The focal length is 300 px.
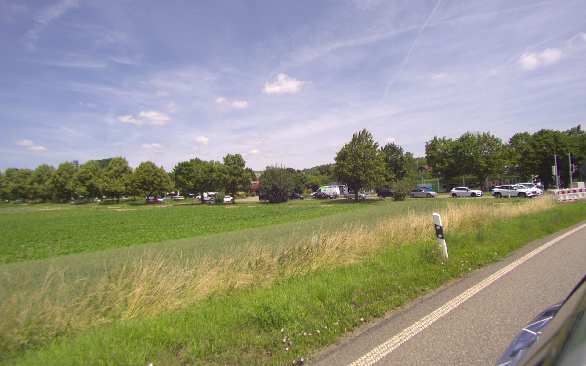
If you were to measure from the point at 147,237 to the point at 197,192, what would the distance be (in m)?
47.0

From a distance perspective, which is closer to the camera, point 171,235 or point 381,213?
point 171,235

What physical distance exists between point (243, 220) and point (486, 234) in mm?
23767

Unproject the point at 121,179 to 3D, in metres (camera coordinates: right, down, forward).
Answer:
(-41.33, -0.07, 74.59)

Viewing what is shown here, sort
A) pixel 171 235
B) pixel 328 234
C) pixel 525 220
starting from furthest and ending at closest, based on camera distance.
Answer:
1. pixel 171 235
2. pixel 328 234
3. pixel 525 220

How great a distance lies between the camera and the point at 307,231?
16.3 meters

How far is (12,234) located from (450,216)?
2973 centimetres

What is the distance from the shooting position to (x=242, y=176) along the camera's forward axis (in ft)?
188

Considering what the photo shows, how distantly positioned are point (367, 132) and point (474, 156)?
2505 centimetres

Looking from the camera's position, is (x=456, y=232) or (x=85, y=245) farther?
(x=85, y=245)

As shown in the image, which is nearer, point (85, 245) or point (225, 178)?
point (85, 245)

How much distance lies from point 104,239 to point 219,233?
6939mm

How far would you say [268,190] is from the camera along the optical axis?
5375cm

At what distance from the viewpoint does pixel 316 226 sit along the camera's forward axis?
62.7ft

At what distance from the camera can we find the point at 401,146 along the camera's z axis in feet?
224

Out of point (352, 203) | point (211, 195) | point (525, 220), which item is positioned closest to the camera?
point (525, 220)

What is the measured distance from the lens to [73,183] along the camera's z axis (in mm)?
79574

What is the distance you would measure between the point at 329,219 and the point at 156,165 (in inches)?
2290

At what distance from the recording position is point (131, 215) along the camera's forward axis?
3699 centimetres

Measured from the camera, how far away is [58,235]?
21.7m

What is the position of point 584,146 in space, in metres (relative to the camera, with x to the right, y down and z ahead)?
(54.68, -5.94, 56.02)

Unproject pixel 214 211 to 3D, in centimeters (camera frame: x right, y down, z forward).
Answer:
(-975, 401, 3936)

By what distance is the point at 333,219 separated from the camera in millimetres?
24350
